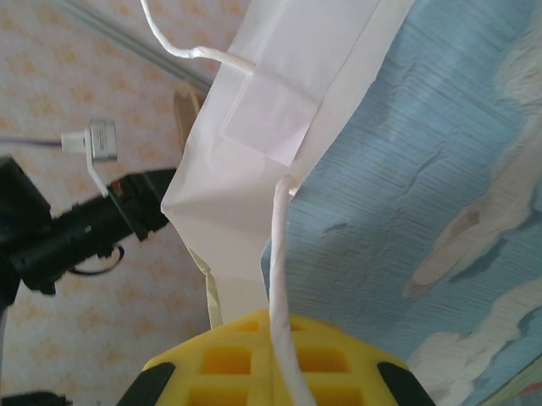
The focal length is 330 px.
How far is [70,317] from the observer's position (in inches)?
28.21

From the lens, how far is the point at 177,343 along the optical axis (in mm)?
866

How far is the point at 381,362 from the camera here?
63 millimetres

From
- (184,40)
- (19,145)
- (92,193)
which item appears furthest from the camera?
(184,40)

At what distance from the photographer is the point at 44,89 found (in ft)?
2.41

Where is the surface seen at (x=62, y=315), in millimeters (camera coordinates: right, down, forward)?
(-458, 248, 708)

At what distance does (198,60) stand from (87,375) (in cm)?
82.4

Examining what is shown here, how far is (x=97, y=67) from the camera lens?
2.678ft

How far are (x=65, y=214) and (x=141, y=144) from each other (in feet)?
1.89

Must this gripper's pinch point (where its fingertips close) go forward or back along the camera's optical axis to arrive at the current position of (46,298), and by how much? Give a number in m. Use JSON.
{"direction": "forward", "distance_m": 0.599}

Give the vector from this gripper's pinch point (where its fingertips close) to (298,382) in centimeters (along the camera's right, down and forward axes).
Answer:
(0.4, -0.4, -3.7)

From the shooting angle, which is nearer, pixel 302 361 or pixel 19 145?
pixel 302 361

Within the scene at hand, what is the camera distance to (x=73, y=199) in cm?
74.6

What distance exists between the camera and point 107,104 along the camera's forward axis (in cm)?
82.1

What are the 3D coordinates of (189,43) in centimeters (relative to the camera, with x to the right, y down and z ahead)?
(-22.1, -40.8, 85.5)

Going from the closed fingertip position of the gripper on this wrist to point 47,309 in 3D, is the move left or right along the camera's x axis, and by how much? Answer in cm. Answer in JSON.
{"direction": "left", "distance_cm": 47.9}

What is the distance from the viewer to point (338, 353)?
0.07 metres

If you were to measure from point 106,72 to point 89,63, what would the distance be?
41mm

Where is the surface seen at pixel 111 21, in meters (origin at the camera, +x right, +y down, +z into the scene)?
(-0.410, -0.450, 0.825)

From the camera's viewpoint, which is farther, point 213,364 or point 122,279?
point 122,279

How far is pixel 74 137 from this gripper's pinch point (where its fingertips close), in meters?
0.34

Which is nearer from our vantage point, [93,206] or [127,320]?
[93,206]

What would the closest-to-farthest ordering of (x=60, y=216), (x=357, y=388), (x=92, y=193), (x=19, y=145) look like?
(x=357, y=388)
(x=60, y=216)
(x=19, y=145)
(x=92, y=193)

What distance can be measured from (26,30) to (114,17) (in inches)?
7.49

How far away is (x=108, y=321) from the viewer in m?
0.77

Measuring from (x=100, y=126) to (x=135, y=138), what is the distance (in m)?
0.56

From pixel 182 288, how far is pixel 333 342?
2.907 ft
